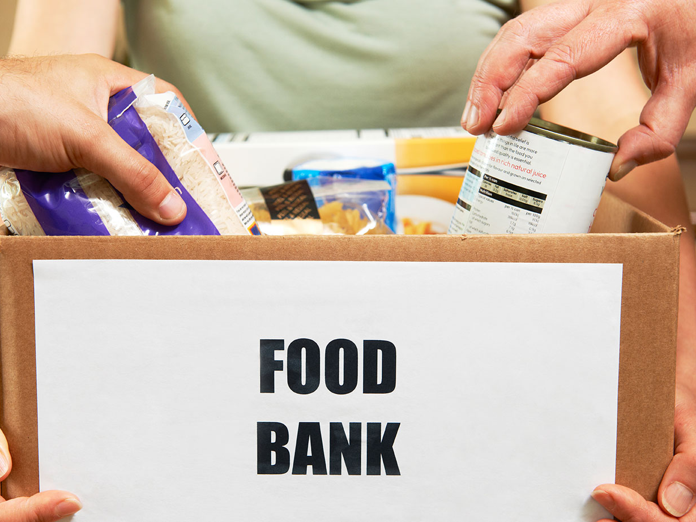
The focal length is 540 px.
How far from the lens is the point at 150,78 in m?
0.45

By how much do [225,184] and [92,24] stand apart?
0.45 metres

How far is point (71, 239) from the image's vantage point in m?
0.38

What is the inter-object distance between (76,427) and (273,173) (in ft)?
1.36

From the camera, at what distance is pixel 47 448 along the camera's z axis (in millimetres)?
401

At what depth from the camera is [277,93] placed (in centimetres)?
88

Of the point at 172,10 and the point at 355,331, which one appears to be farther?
the point at 172,10

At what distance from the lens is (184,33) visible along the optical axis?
31.6 inches

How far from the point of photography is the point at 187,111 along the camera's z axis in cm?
48

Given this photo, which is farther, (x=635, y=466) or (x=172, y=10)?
(x=172, y=10)

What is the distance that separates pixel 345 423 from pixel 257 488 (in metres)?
0.08

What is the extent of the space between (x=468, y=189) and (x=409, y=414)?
21 centimetres

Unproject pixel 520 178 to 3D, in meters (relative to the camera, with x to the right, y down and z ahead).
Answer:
(0.14, -0.07, 0.45)

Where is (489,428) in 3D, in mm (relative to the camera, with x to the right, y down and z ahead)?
(105, 125, 401)

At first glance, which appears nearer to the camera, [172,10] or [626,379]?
[626,379]

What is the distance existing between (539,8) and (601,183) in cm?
17

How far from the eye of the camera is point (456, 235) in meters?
0.39

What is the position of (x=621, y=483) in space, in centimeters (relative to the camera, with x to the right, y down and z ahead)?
(21, 17, 41)

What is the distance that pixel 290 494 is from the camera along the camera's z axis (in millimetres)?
406

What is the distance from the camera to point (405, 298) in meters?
0.39

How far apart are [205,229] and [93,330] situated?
0.13 meters
